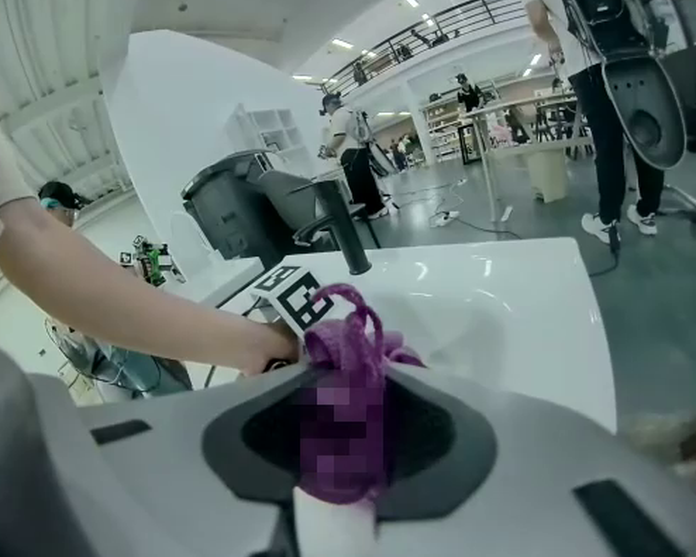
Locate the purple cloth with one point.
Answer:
[348,336]

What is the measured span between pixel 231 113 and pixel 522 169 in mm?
3316

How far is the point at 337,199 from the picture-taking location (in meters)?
0.340

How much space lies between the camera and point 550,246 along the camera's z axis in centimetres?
21.4

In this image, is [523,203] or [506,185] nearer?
[523,203]

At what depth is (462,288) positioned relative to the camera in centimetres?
25.2

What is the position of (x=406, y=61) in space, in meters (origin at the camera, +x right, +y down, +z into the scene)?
(1.162, -4.281, 2.885)

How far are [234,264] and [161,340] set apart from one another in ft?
2.266

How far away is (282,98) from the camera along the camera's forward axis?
2.274m

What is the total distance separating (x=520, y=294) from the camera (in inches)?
7.86

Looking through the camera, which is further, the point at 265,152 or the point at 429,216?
the point at 429,216

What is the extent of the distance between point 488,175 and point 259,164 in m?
1.456

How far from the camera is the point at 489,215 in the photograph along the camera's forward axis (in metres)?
1.335

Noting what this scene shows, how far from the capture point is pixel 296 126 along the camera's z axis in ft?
8.053

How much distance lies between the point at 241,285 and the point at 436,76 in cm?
501.5

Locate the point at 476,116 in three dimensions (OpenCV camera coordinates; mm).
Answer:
(798, -979, 959)

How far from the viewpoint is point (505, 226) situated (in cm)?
114.5
